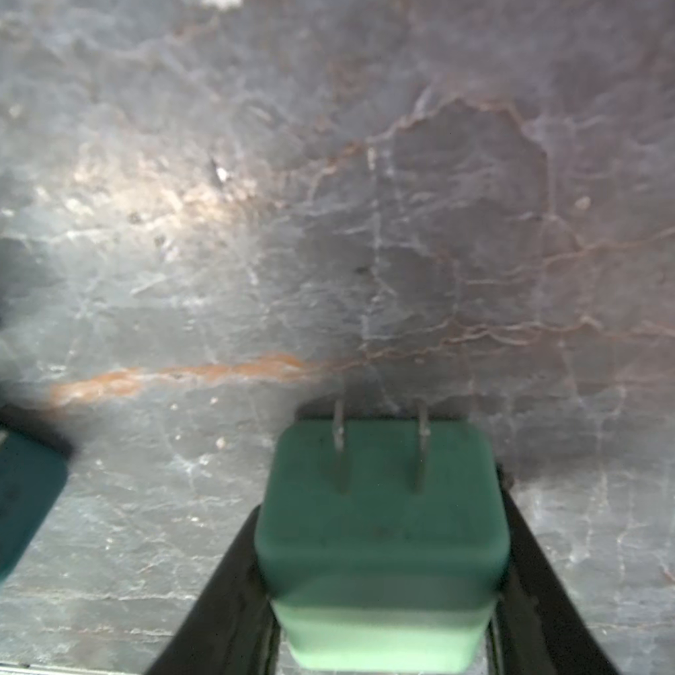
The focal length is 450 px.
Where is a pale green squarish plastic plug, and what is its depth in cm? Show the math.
Pixel: (381, 532)
Edges: (255, 543), (508, 548)
Span in pixels = sqrt((508 - 255)^2 + (548 - 543)^2) = 253 px
Actual span ≈ 4.3 cm
Depth = focal length * actual span / span in pixels = 450 * 4.3 / 253 = 7.6 cm
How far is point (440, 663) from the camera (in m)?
0.091
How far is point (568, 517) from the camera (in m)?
0.108
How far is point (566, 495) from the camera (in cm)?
10.3
